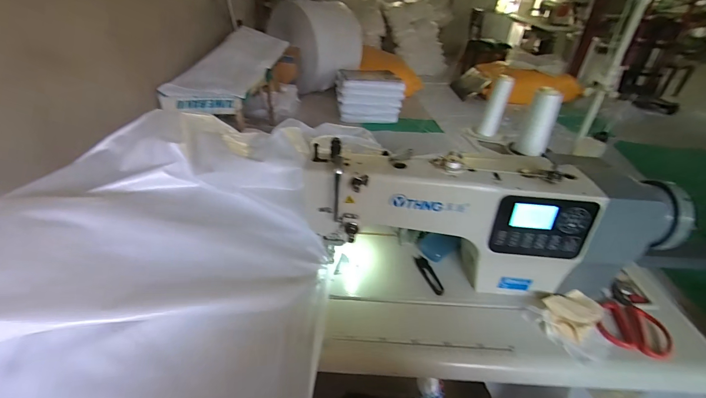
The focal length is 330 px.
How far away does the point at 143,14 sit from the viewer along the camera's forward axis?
6.644 feet

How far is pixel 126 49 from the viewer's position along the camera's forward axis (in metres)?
1.954

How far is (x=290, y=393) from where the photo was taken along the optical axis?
461mm

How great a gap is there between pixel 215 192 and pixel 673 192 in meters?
0.827

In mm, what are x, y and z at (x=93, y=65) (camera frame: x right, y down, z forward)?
(-1460, -754, 1856)

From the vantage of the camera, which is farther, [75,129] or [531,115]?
[75,129]

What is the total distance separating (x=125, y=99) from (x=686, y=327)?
8.438 feet

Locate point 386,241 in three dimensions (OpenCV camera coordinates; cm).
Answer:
(7.3, 9.3, 72.7)

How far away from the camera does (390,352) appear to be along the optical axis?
52.3cm

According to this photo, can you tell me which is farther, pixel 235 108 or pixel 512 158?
pixel 235 108

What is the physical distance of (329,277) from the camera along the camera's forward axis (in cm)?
61.9

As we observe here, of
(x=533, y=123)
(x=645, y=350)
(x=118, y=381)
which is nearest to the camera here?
(x=118, y=381)

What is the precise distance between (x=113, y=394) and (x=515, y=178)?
2.166ft

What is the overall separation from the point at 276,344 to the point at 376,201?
0.270 metres

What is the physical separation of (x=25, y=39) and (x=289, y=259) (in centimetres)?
200.3

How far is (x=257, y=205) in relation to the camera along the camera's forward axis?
0.696 m

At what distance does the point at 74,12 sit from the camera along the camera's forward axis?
171.6 cm

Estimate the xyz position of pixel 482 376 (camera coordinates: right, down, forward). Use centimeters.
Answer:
(19.7, 26.9, 49.9)

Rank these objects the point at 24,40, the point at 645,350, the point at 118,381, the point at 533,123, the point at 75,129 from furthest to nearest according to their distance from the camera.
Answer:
1. the point at 75,129
2. the point at 24,40
3. the point at 533,123
4. the point at 645,350
5. the point at 118,381

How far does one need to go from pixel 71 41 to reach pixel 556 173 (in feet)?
7.656

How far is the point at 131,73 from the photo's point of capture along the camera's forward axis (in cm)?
200.3

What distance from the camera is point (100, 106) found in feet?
6.309

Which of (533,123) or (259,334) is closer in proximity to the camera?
(259,334)
